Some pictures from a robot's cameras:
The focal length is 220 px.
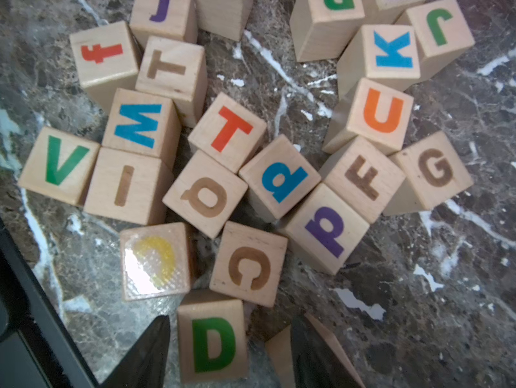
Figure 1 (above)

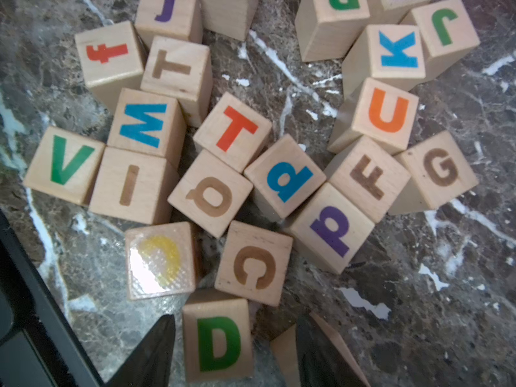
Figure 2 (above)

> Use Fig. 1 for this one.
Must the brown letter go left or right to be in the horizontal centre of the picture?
Left.
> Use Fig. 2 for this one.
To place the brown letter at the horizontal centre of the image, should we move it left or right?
Left.
